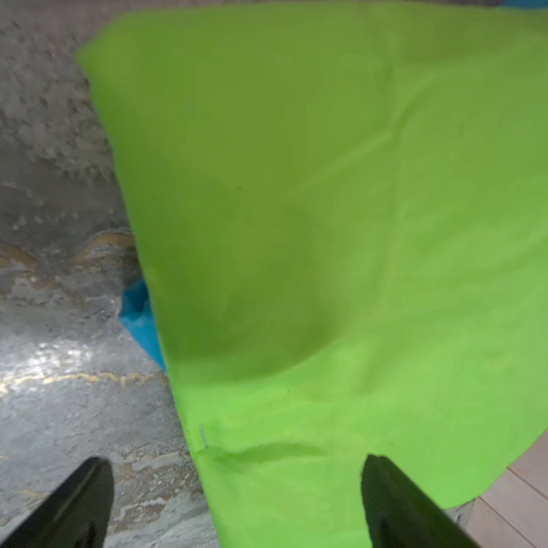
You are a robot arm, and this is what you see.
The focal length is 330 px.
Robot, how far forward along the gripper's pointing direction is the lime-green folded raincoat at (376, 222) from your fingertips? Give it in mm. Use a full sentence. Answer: Measured along the approach axis, the fingertips are short of the lime-green folded raincoat at (376, 222) by 23 millimeters.
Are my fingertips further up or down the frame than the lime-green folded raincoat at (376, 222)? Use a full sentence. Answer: The fingertips are further down in the frame.
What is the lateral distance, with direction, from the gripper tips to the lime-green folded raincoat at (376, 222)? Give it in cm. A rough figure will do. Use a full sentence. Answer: The side-to-side move that centers the gripper on the lime-green folded raincoat at (376, 222) is 3 centimeters right.
